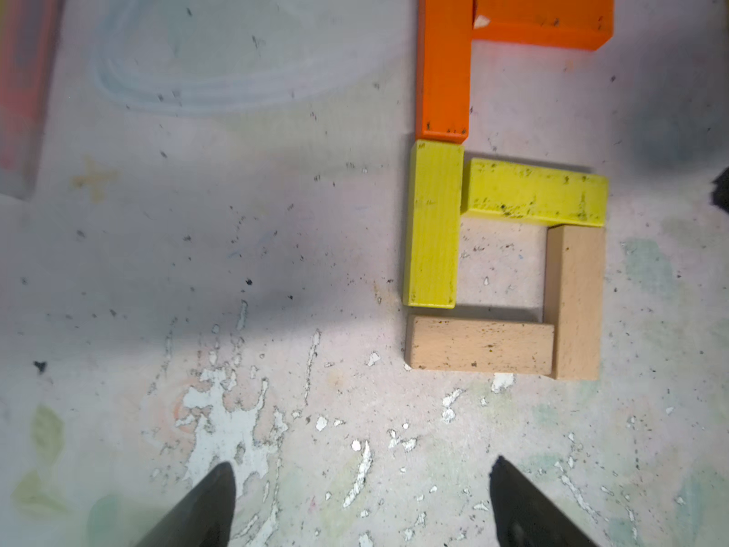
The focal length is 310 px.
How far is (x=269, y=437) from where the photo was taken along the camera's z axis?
17.6cm

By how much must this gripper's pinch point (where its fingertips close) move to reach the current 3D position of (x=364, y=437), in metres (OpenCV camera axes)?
(0.000, 0.039, 0.091)

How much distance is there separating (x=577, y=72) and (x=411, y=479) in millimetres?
265

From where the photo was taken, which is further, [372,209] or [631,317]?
[631,317]

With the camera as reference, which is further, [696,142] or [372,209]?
[696,142]

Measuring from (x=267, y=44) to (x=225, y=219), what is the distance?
96mm

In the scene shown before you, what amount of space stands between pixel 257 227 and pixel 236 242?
14 millimetres

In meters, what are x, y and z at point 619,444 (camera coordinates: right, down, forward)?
(0.175, 0.109, 0.205)

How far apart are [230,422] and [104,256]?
111 millimetres

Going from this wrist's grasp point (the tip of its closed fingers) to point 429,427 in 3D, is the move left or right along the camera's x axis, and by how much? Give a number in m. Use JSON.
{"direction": "right", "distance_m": 0.041}

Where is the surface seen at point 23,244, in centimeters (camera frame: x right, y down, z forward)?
(-18.3, -1.5, 16.4)

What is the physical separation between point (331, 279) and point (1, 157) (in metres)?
0.178

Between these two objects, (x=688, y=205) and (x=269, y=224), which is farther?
(x=688, y=205)

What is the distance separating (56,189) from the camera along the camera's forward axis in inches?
6.56

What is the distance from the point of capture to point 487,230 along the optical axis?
19.7 cm

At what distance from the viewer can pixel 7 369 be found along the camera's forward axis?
16.1 cm

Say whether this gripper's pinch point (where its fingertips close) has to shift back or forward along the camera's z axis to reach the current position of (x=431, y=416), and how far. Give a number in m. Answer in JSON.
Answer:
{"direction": "forward", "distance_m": 0.097}

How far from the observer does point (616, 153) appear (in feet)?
0.684

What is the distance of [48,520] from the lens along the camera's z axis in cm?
16.1

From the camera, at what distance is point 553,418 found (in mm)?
200

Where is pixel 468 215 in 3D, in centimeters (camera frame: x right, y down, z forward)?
(6.3, -3.2, 18.9)

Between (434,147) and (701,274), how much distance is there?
0.211 m

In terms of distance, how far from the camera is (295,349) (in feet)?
0.589

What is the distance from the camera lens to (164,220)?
0.173 metres

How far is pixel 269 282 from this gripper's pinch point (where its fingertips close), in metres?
0.114
